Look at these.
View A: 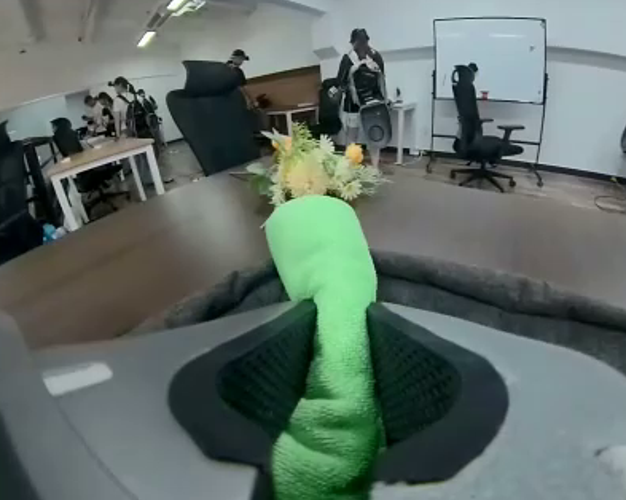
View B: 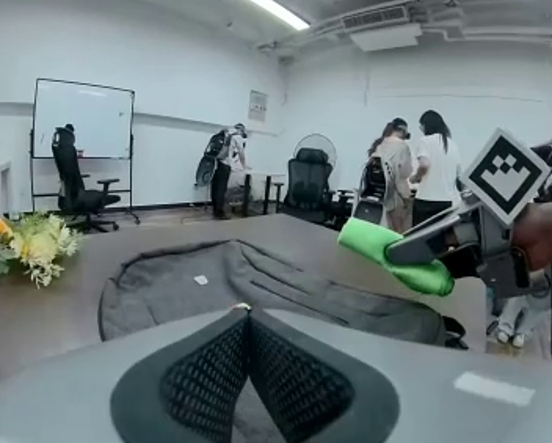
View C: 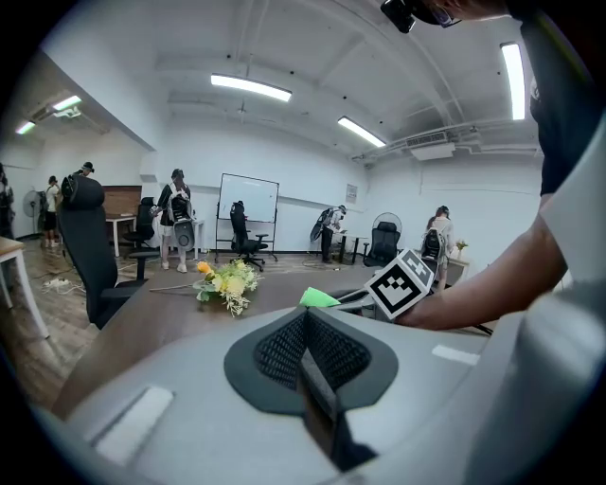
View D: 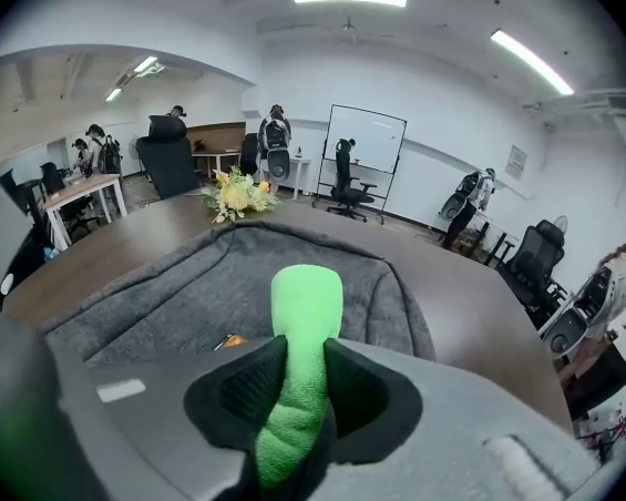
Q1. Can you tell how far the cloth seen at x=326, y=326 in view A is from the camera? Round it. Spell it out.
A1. Four inches

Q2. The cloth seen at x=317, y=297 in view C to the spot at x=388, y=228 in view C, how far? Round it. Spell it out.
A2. One hundred one inches

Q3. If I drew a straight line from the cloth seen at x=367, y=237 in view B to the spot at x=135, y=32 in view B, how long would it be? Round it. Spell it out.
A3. One hundred forty-six inches

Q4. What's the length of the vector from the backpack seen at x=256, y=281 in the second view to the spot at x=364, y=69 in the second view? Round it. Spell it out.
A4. One hundred sixty-two inches

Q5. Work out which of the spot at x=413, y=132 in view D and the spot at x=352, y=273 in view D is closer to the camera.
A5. The spot at x=352, y=273 in view D

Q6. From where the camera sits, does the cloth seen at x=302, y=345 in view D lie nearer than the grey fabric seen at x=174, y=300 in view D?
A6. Yes

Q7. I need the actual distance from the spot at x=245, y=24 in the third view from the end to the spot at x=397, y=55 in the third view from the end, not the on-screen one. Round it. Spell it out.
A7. Ninety-six inches

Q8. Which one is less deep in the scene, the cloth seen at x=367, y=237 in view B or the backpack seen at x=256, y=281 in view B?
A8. The cloth

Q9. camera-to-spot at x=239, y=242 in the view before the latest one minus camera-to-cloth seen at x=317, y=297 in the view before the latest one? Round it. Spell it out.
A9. Seventy-five inches

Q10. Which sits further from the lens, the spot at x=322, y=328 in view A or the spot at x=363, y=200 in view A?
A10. The spot at x=363, y=200 in view A

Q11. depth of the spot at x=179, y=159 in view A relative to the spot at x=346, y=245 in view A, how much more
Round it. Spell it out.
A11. One hundred fifty-nine inches

